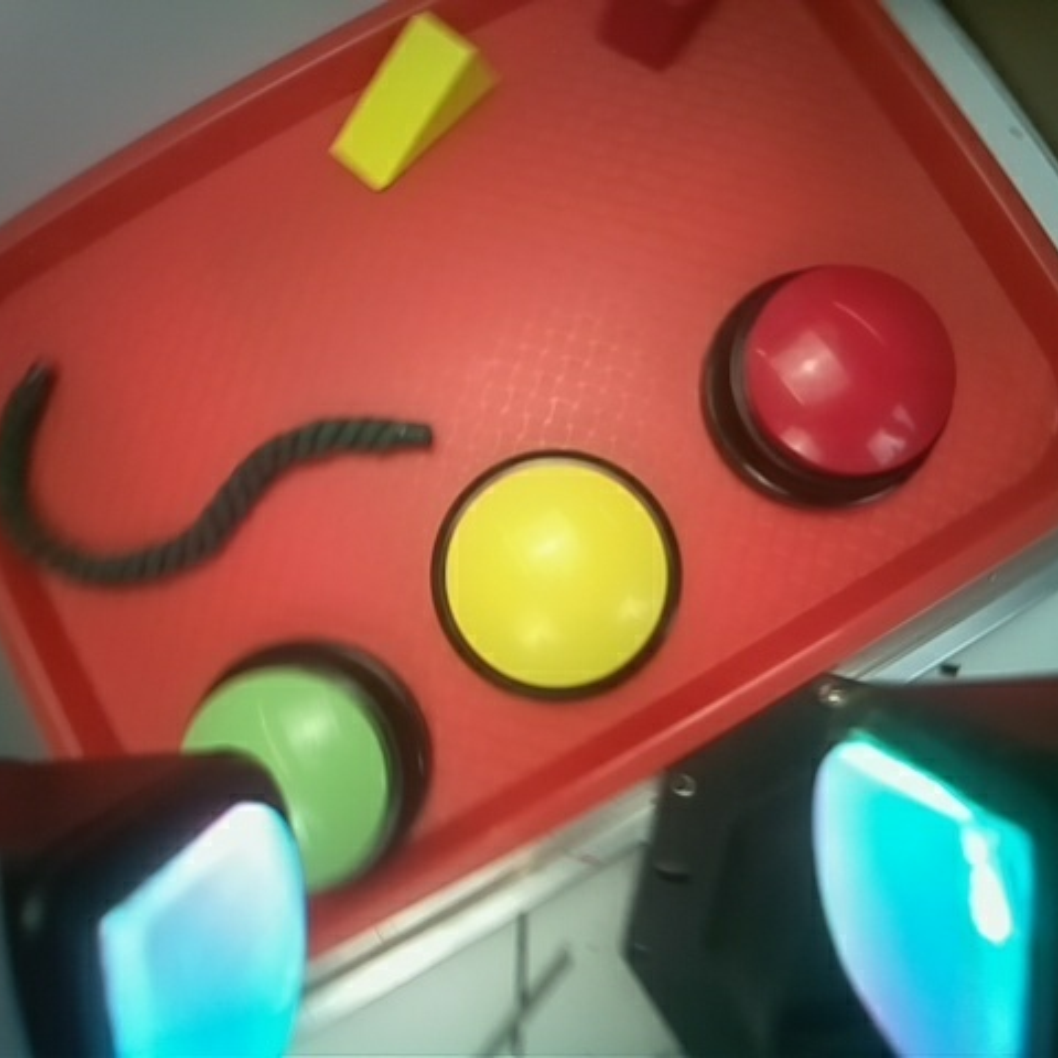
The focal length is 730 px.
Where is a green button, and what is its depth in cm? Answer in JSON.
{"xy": [303, 721], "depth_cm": 22.5}
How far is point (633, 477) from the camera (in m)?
0.254
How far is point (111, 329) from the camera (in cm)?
27.4
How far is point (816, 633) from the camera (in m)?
0.251
